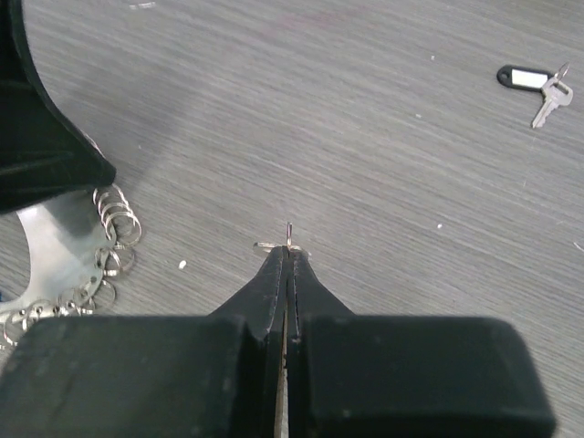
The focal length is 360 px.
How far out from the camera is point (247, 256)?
0.230m

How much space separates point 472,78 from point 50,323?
332 millimetres

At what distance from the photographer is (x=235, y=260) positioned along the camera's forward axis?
22.9cm

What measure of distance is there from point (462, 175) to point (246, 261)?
0.165m

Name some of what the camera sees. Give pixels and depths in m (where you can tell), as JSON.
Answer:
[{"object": "small silver key", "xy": [289, 235], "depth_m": 0.233}, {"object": "keyring", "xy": [64, 246]}]

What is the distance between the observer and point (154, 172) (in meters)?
0.250

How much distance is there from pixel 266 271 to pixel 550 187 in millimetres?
242

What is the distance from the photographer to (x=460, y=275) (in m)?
0.230

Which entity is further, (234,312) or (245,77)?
(245,77)

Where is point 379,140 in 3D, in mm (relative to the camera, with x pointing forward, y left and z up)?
(266, -64, 58)

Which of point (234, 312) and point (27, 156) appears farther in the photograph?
point (27, 156)

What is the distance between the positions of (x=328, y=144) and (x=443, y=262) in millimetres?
114

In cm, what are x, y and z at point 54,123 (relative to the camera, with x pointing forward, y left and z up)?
(16.8, 11.4, 4.5)

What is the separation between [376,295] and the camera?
0.223m

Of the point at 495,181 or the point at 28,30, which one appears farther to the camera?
the point at 28,30

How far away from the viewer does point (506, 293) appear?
226 millimetres

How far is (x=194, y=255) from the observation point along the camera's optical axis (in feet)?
0.751

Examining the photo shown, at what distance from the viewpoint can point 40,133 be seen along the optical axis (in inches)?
6.54
